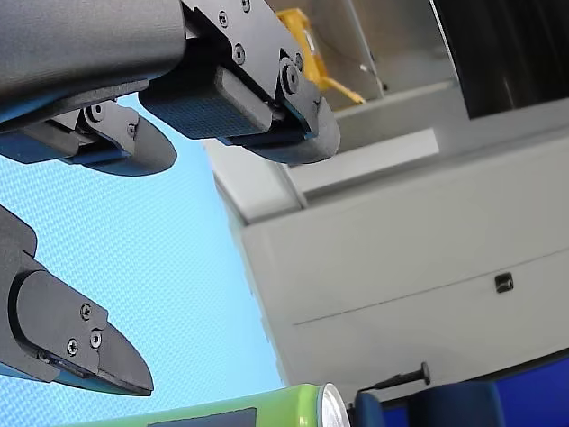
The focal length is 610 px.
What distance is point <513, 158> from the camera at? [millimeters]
2347 millimeters.
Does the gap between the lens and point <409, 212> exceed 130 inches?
No.
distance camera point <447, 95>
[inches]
102.0 inches.
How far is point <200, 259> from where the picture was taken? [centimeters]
56.1 centimeters.
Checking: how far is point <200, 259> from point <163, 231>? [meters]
0.074 meters.
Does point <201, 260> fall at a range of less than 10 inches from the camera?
No.
